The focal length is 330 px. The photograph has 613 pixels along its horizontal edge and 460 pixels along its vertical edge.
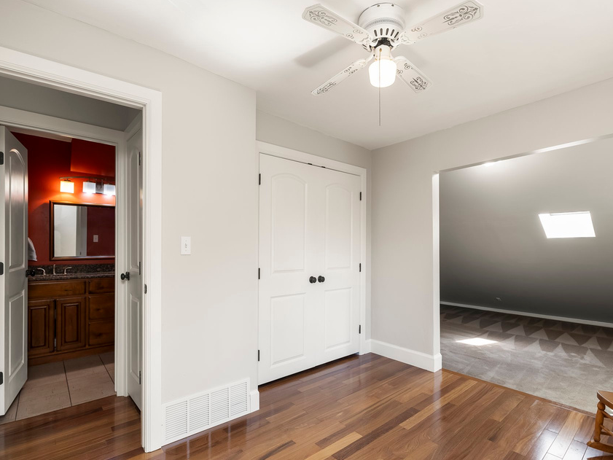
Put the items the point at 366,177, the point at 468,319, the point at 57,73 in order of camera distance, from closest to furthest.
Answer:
1. the point at 57,73
2. the point at 366,177
3. the point at 468,319

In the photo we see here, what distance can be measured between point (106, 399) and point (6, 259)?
1.30m

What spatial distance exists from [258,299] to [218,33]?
2020 mm

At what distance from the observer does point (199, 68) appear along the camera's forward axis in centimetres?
236

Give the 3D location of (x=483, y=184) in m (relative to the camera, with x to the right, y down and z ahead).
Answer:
(2.43, -0.62, 4.42)

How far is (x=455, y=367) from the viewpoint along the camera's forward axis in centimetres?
339

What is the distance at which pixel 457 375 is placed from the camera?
3.12 meters

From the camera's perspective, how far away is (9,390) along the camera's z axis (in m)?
2.61

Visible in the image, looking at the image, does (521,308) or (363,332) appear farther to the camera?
(521,308)

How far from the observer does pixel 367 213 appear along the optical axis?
12.9ft

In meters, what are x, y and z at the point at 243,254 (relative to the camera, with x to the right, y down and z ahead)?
(-0.46, 0.19, 2.52)

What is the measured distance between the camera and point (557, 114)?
247 centimetres

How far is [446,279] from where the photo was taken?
6522 mm

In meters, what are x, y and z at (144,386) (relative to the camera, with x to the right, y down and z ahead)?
(-0.99, 0.97, 2.10)

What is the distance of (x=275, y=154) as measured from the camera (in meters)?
3.13

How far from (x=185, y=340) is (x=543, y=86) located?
3.08m

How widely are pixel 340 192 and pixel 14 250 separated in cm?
284

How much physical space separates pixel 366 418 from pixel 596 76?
2910 mm

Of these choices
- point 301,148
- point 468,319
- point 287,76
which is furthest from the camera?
point 468,319

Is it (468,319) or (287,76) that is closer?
(287,76)

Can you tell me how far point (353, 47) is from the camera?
6.63ft

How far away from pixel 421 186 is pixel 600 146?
1844 mm
